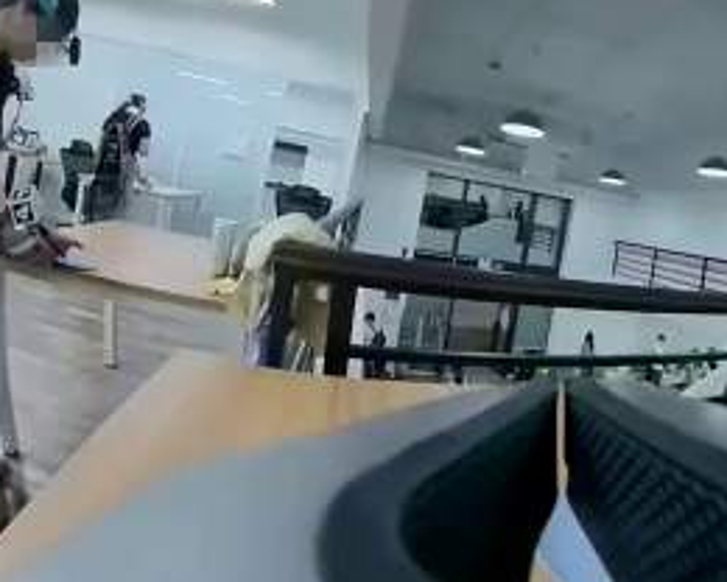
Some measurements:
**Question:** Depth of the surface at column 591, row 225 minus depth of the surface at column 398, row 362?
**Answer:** 5.68 meters.

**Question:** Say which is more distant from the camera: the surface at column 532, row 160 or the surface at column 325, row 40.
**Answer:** The surface at column 532, row 160.

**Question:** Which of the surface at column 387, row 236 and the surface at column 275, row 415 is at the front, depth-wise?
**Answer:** The surface at column 275, row 415.

